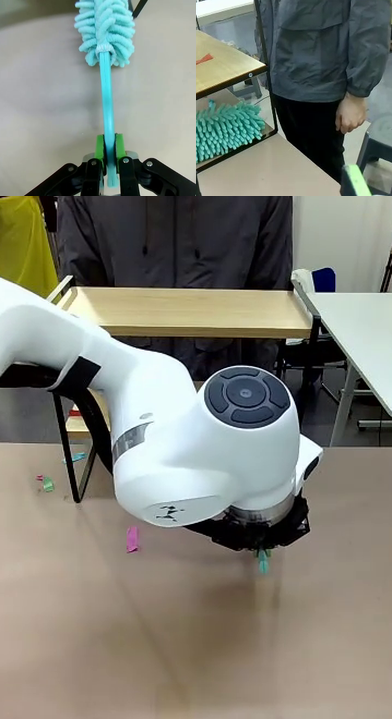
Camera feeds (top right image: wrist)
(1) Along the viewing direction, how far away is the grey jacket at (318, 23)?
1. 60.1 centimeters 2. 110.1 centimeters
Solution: 1
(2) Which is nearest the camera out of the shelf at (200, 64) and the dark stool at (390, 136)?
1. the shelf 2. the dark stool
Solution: 1
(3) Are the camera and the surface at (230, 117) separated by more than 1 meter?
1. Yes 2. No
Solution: 2
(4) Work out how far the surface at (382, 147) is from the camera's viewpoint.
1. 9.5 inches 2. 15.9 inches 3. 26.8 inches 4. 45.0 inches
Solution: 4
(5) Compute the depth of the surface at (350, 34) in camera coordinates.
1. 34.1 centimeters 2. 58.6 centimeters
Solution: 2
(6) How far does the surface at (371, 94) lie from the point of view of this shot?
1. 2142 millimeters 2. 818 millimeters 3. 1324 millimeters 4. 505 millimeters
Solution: 1
